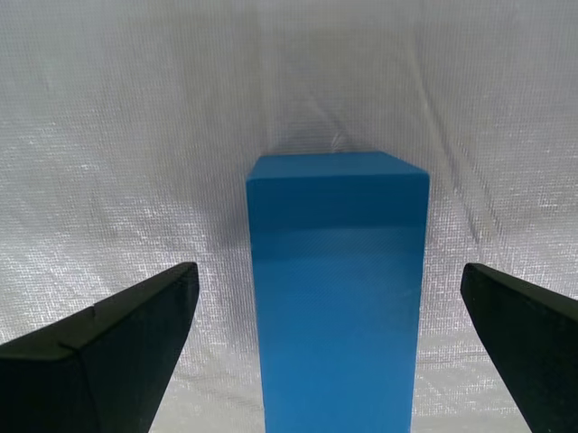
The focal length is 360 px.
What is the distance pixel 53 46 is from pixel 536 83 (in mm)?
140

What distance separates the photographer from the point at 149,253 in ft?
0.389

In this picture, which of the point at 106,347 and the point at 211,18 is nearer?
the point at 106,347

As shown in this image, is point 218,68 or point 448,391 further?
point 448,391

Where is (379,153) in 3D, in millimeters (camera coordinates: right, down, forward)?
(25, -20, 106)

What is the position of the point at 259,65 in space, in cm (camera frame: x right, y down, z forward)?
(-1.1, -4.5, 10.2)

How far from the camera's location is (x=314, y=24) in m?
0.099

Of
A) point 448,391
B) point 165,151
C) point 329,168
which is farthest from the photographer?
point 448,391

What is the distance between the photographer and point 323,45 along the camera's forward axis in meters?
0.101

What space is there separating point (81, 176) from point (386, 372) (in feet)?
0.352

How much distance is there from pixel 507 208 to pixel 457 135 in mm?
30

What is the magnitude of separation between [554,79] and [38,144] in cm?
15.6

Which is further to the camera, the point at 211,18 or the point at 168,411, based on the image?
the point at 168,411

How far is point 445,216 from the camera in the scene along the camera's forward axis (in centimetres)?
11.5

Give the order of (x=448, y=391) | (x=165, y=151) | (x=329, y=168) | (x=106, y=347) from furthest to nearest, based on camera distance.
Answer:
(x=448, y=391) > (x=165, y=151) > (x=329, y=168) > (x=106, y=347)

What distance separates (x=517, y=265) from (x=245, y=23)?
0.116 meters

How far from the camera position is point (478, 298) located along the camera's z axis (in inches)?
3.84

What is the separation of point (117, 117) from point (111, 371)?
74 millimetres

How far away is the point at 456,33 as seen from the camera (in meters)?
0.099

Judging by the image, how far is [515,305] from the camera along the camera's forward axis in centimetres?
8.3

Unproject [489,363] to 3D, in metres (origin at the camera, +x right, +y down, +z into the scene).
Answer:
(0.072, 0.053, 0.131)

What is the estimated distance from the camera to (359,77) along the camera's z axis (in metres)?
0.103

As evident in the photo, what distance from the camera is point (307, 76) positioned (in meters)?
0.103
